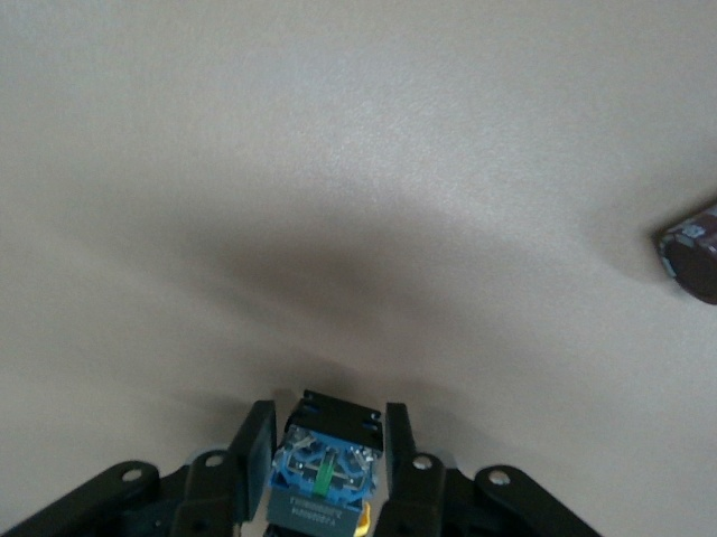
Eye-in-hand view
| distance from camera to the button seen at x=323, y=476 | 14.8 cm |
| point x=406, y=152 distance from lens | 15.6 cm |
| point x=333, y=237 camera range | 16.2 cm |
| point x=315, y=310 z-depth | 16.6 cm |
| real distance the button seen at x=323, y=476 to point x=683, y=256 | 14.3 cm |
